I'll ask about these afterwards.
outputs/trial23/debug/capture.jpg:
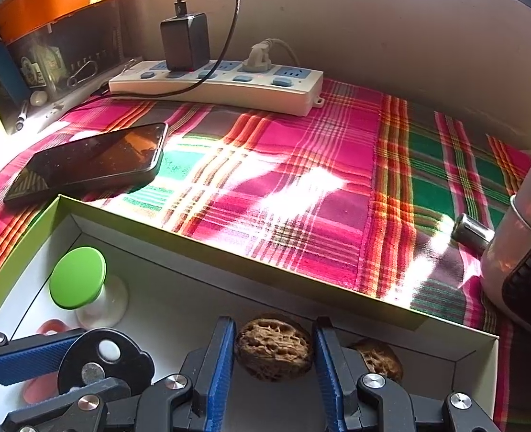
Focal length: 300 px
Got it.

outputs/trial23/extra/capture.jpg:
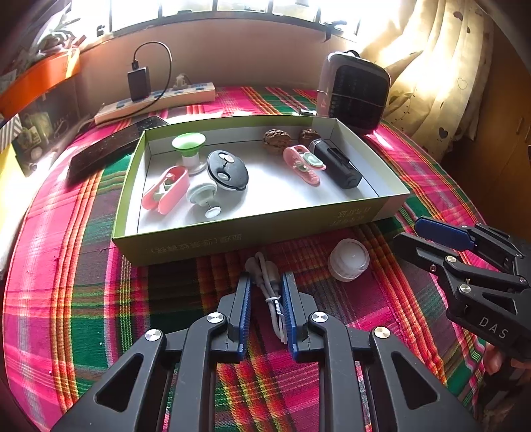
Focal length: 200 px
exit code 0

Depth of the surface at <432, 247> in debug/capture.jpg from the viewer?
0.165 meters
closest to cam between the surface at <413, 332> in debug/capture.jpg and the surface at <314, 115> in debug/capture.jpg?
The surface at <413, 332> in debug/capture.jpg
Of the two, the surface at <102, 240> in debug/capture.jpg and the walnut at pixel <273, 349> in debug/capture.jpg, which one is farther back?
The surface at <102, 240> in debug/capture.jpg
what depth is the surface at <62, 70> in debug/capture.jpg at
0.351 meters
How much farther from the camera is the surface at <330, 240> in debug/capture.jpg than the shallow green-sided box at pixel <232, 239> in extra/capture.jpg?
0.037 meters
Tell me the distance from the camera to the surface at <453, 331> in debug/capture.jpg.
0.096 meters
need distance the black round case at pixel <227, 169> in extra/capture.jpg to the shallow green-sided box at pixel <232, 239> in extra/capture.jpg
0.070 meters
